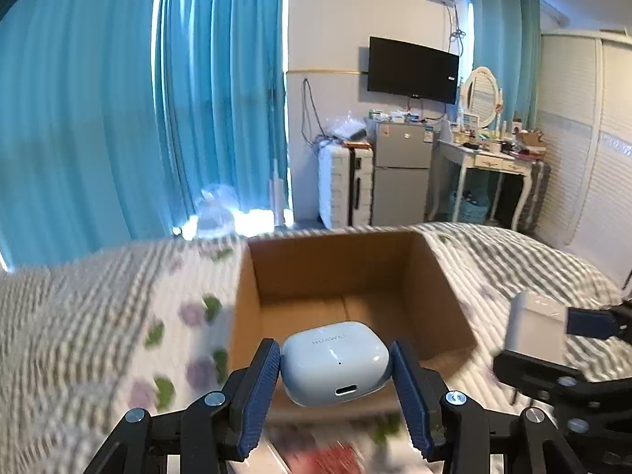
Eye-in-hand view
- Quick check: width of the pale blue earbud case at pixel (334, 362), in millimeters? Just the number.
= 46
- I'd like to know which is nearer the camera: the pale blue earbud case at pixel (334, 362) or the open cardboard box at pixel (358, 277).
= pale blue earbud case
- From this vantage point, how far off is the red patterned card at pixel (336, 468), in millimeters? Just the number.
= 240
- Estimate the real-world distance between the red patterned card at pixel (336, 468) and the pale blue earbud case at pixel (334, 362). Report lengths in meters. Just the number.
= 0.215
